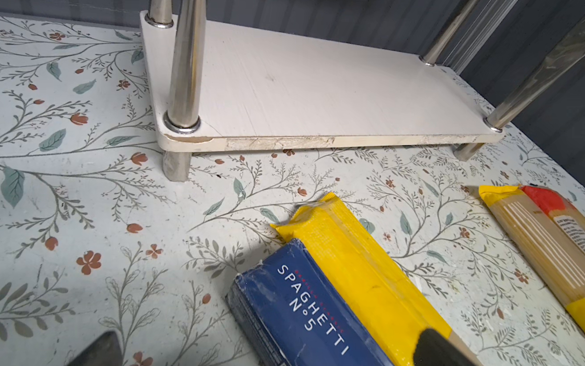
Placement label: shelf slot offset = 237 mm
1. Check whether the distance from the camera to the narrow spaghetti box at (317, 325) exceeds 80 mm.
Yes
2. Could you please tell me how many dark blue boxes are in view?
One dark blue box
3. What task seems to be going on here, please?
Handling packaged food near a shelf
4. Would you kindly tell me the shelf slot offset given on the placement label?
The shelf slot offset is 237 mm.
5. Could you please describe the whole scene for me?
A low white shelf with shiny metal legs stands on a surface covered in a floral pattern of leaves and small reddish flowers. In front of it lie a dark blue box and a yellow package, and another yellow package with a clear section lies to the right. Dark gripper tips are visible at the bottom edge.
